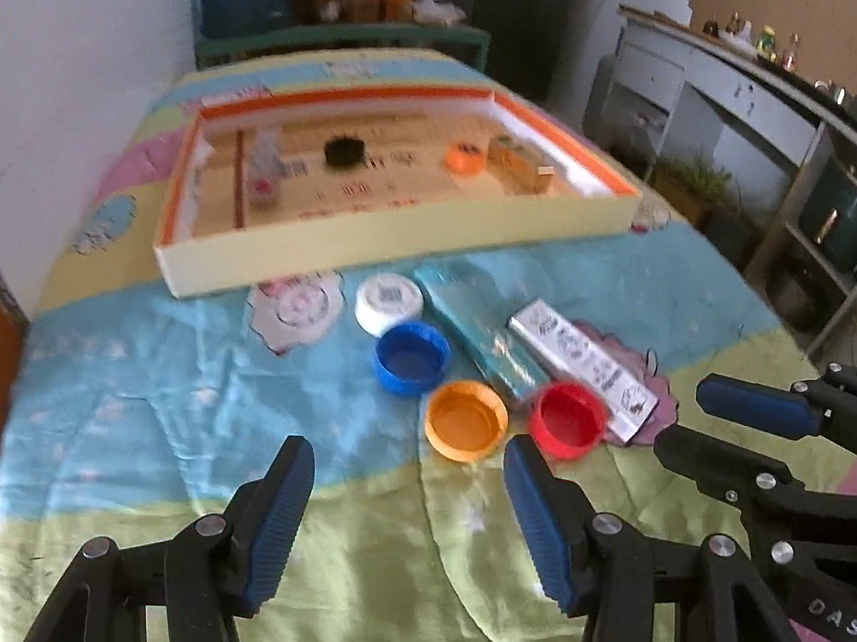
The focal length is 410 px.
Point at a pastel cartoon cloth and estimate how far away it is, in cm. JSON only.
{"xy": [410, 620], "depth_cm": 10.9}
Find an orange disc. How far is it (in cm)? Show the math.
Location: (467, 159)
Opposite edges: (444, 158), (486, 158)
Size in the image = 486 − 444 = 42 px
Physical size ≈ 3.1 cm
Depth = focal length × physical size / size in the image = 410 × 3.1 / 42 = 30.3 cm
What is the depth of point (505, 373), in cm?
16.4
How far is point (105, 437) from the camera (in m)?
0.134
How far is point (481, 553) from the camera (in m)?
0.125
